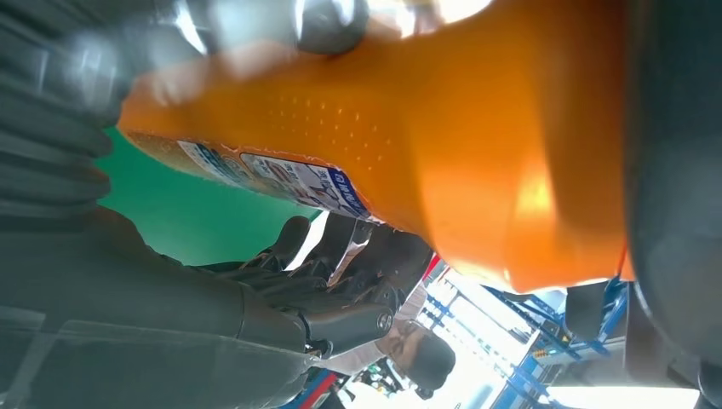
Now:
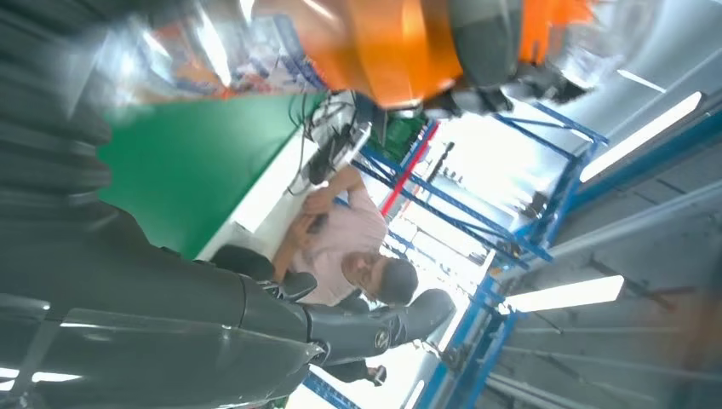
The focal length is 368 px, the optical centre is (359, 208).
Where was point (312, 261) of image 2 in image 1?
hidden
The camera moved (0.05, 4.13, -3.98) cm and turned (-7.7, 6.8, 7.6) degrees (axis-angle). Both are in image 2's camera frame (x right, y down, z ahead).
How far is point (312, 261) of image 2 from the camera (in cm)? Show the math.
Same point in image 1: hidden, so can't triangulate
Depth: about 140.8 cm
